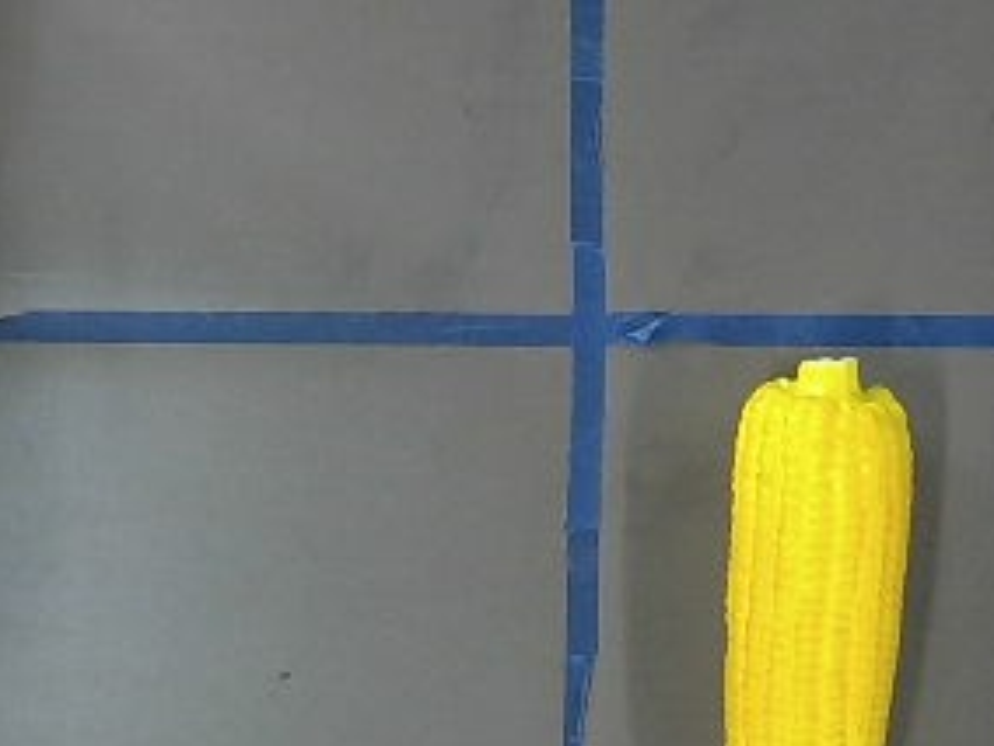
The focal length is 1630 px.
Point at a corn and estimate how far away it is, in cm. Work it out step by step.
Location: (820, 667)
Endpoints: (723, 669), (898, 679)
Size in the image = √((898 − 723)² + (679 − 669)²) = 175 px
True size ≈ 5.0 cm
Depth = focal length × true size ÷ size in the image = 1630 × 5.0 ÷ 175 = 46.6 cm
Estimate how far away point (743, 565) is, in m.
0.470
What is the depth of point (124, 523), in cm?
50.6
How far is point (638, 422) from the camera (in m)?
0.501
